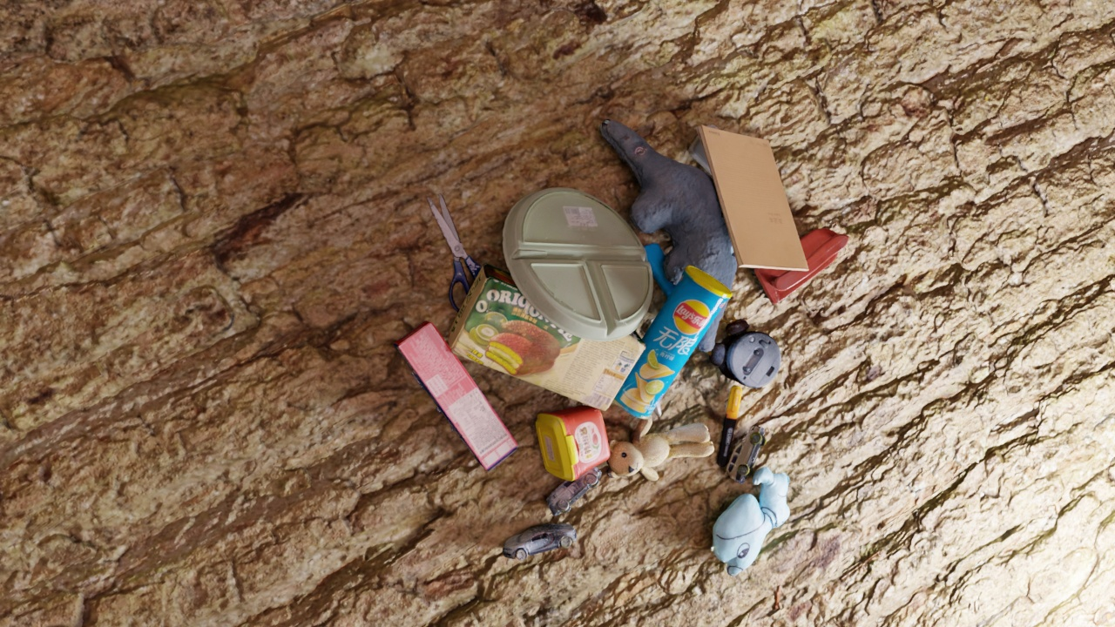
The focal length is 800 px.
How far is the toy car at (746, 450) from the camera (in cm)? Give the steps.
Edges: (758, 425), (734, 480)
Real size: about 8.9 cm
Apparent size = sqrt((758 - 734)^2 + (480 - 425)^2) = 60 px
Distance from the camera = focal length * real size / apparent size = 800 * 8.9 / 60 = 118.7 cm
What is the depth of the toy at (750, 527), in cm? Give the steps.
Edges: (787, 474), (720, 560)
Real size: about 16.3 cm
Apparent size = sqrt((787 - 720)^2 + (560 - 474)^2) = 109 px
Distance from the camera = focal length * real size / apparent size = 800 * 16.3 / 109 = 119.6 cm
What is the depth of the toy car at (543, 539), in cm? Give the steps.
Edges: (502, 550), (576, 529)
Real size: about 10.5 cm
Apparent size = sqrt((576 - 502)^2 + (550 - 529)^2) = 77 px
Distance from the camera = focal length * real size / apparent size = 800 * 10.5 / 77 = 109.1 cm
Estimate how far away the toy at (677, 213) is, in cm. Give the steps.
Edges: (618, 122), (674, 284)
Real size: about 24.0 cm
Apparent size = sqrt((674 - 618)^2 + (284 - 122)^2) = 171 px
Distance from the camera = focal length * real size / apparent size = 800 * 24.0 / 171 = 112.3 cm
